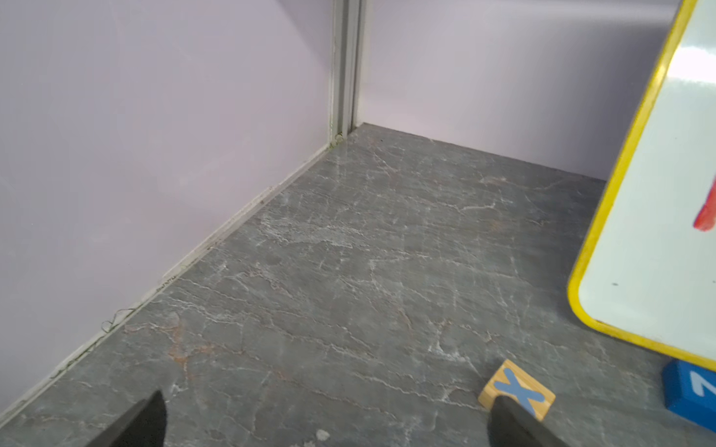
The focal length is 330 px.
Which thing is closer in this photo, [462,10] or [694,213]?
[694,213]

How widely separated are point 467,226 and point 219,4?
0.307 metres

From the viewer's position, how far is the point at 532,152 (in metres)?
0.468

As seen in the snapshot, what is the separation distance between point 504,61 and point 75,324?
521 millimetres

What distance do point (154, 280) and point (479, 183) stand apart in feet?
1.216

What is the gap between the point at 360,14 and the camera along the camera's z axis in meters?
0.465

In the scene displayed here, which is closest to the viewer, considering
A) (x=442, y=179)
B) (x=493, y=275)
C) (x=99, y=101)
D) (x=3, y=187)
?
(x=3, y=187)

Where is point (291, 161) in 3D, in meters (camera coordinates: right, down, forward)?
(-0.095, -0.080, 0.453)

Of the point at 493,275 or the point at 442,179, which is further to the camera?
the point at 442,179

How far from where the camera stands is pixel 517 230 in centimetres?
35.1

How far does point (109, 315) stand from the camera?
0.847ft

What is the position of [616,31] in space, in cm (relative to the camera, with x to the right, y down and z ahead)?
(26.5, -18.8, 38.7)

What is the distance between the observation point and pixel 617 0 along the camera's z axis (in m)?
0.378

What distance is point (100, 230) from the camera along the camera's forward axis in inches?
9.38

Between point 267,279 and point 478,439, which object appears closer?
point 478,439

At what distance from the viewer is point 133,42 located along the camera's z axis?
22.9 centimetres

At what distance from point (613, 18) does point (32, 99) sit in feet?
1.715

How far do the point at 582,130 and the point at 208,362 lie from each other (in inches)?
18.49

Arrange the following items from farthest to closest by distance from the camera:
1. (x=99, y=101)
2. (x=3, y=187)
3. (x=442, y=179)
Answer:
(x=442, y=179)
(x=99, y=101)
(x=3, y=187)

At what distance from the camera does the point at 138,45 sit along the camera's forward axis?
232 mm

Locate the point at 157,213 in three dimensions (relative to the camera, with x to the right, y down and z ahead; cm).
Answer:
(-18.5, -0.9, 28.1)

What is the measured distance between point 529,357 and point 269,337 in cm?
18.1

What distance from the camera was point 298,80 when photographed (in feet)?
1.378
